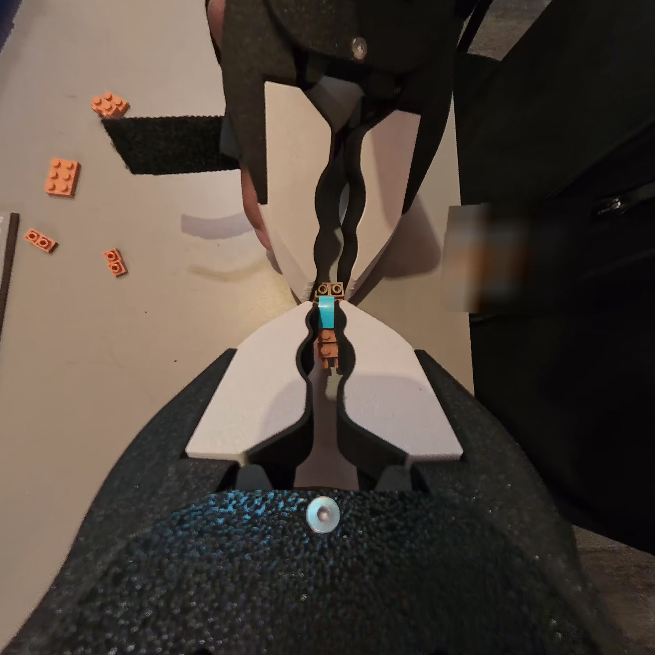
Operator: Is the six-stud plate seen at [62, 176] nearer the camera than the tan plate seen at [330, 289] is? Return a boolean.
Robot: false
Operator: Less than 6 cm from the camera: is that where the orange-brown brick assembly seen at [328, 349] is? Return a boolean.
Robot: false
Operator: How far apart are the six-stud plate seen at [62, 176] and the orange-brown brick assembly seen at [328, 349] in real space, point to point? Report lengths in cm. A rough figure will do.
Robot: about 21 cm
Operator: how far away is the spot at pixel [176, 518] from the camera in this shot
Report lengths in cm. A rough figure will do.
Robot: about 5 cm
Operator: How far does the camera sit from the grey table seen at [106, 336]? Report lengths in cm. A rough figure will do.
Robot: about 17 cm
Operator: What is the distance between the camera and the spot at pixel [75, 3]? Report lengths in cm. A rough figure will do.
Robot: about 20 cm
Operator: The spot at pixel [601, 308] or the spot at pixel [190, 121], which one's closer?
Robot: the spot at pixel [190, 121]
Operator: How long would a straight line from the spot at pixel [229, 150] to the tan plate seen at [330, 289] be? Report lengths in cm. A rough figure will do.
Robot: about 8 cm
